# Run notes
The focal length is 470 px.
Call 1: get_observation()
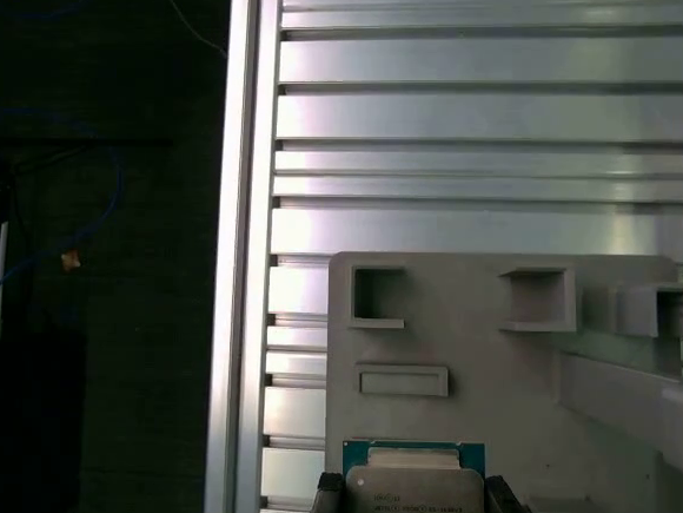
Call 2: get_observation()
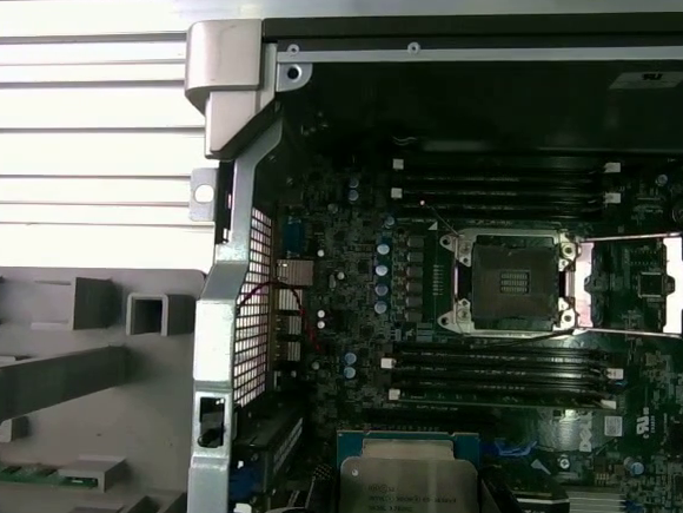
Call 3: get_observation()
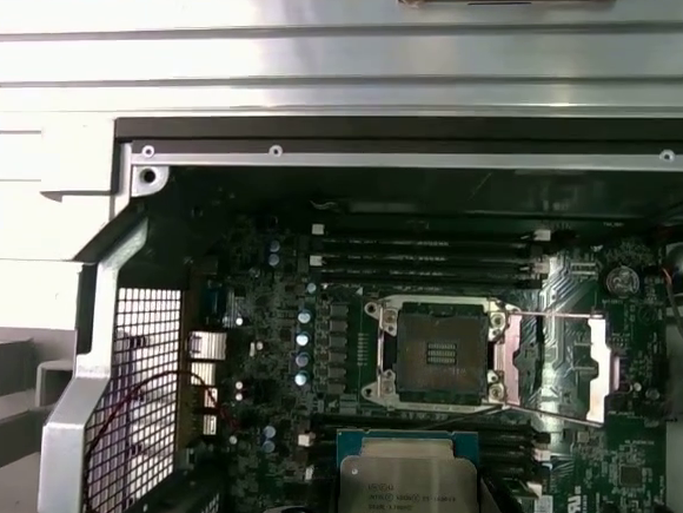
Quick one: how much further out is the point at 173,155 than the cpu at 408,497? Approx. 4.4cm.
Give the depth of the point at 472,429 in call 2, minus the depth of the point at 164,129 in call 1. -91.8cm.
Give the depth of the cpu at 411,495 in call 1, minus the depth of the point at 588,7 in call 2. -23.9cm.
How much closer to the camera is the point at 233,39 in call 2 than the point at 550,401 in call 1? 8.5cm.
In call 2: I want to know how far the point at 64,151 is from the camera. Approx. 38.6cm.
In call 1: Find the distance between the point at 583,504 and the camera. Approx. 26.7cm.
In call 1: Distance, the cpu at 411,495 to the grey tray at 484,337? Approx. 18.6cm.
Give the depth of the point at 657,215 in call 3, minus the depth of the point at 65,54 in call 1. -99.9cm.
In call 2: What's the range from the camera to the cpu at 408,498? Approx. 13.2cm.
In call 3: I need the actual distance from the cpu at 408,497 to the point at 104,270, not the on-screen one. Approx. 14.6cm.
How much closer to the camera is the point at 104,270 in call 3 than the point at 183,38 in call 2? 19.2cm.
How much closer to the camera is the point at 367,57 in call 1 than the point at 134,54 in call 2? 6.3cm.
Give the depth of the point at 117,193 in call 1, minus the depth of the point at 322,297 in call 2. 88.5cm.
